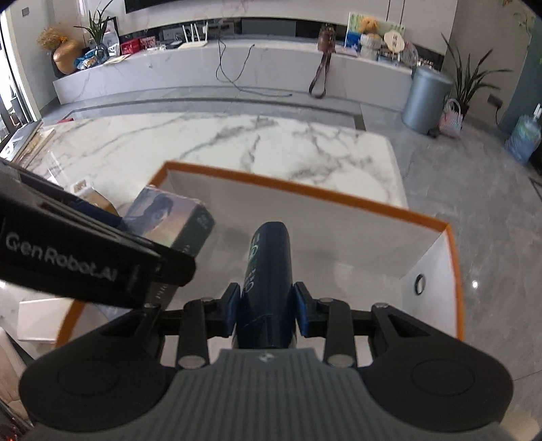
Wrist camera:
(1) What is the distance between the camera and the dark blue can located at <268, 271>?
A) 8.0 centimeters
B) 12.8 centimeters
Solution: B
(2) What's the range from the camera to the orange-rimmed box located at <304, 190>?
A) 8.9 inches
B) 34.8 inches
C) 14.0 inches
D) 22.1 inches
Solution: A
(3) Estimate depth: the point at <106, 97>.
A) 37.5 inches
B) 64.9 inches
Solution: B
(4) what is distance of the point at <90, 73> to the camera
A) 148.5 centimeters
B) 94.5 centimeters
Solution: A
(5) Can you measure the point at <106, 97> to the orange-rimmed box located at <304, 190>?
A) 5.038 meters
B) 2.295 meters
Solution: B
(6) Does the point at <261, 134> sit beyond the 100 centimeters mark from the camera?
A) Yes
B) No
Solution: B
